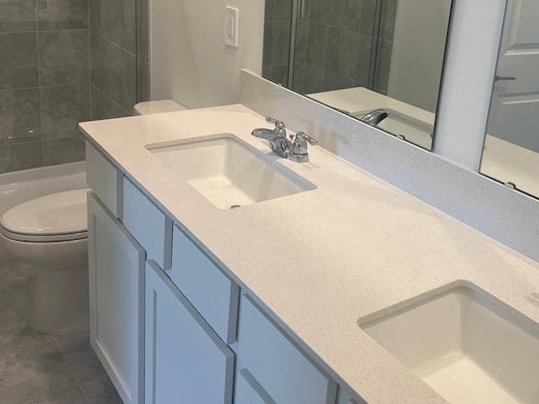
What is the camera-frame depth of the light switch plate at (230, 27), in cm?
216.8
